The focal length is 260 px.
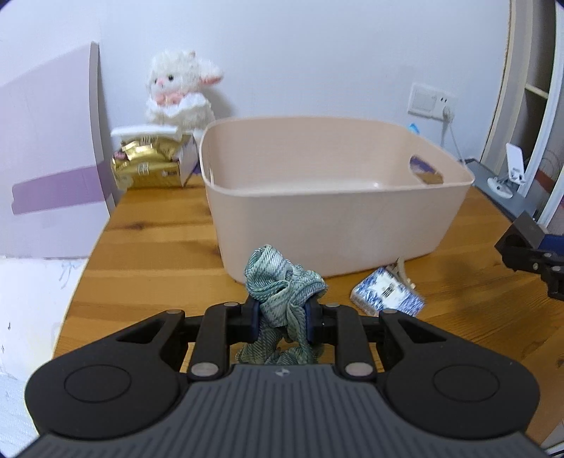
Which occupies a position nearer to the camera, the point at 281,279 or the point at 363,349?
the point at 363,349

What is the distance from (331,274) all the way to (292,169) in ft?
0.623

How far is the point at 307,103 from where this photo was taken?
58.6cm

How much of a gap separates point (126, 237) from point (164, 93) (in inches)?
11.34

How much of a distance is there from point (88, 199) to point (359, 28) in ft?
2.520

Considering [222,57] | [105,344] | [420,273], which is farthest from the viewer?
[222,57]

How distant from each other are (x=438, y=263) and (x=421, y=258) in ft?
0.084

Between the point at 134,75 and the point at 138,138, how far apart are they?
0.231 meters

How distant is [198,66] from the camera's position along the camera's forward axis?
0.422 m

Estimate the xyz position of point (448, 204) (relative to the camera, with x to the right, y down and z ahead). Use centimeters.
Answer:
(17.5, -2.6, 23.6)

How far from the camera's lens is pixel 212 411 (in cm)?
4.5

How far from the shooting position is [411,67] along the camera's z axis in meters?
0.537

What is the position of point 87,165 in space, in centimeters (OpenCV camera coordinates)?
(-44.8, -14.9, 47.1)

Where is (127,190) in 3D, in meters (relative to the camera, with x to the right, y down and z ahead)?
(-0.276, -0.070, 0.409)

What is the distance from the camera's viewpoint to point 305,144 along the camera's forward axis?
0.374m

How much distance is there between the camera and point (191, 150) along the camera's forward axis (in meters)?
0.447

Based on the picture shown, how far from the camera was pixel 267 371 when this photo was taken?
0.197 ft

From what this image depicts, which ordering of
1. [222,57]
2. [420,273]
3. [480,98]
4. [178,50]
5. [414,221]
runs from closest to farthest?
[414,221]
[420,273]
[178,50]
[222,57]
[480,98]

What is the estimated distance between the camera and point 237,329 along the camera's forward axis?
10.1 centimetres

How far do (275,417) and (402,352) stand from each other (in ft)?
0.141

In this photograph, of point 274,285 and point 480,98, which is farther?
point 480,98

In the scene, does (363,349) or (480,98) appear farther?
(480,98)

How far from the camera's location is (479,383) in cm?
4.3
